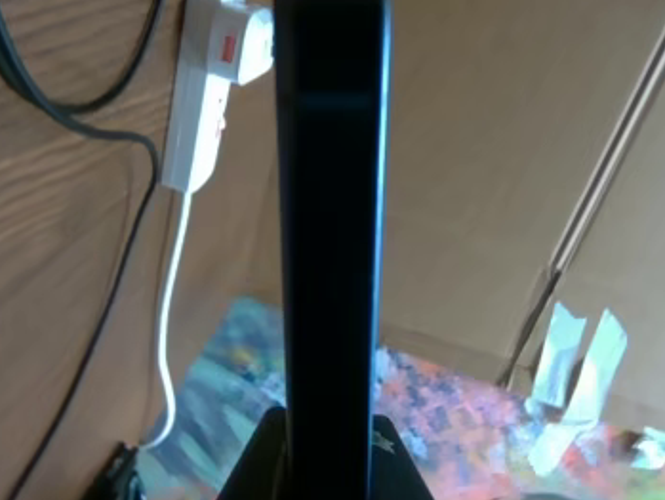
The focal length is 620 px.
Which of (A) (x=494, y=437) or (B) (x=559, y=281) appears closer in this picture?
(B) (x=559, y=281)

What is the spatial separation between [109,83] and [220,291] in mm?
500

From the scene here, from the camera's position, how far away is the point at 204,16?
405 millimetres

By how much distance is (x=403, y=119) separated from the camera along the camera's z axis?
83.5 centimetres

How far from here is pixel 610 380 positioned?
0.948 m

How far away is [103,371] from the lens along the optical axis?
49.7 cm

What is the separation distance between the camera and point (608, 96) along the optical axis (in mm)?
775

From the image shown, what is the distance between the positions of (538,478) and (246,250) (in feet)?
2.068

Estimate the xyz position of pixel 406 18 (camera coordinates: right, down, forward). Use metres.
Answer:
(0.095, -0.297, 0.779)

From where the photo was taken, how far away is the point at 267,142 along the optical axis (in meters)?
0.792

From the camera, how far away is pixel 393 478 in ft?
0.235

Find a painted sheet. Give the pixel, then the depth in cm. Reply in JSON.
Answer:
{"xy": [566, 495], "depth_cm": 106.5}

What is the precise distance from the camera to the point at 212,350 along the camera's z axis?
1.068 metres

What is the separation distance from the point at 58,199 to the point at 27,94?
0.252 ft

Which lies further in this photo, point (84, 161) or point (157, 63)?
point (157, 63)

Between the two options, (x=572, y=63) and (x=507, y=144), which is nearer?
(x=572, y=63)

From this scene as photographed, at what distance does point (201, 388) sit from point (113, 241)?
735 mm

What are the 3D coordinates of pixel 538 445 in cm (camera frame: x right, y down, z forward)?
(34.0, 32.2, 103.2)
